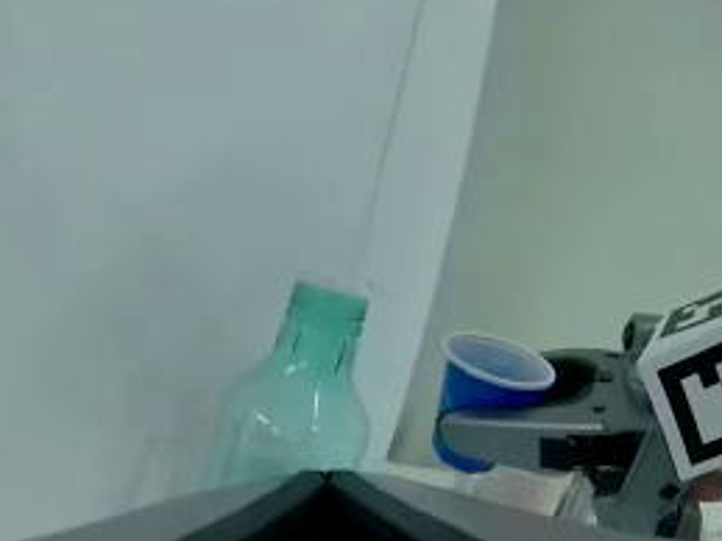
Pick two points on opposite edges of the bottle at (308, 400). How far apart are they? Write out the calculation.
Actual size ≈ 10.9 cm
Endpoints: (246, 379), (370, 422)
Size in the image = √((370 - 246)² + (422 - 379)²) = 131 px
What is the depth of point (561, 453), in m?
0.188
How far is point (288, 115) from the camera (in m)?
0.447
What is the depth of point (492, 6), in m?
0.469
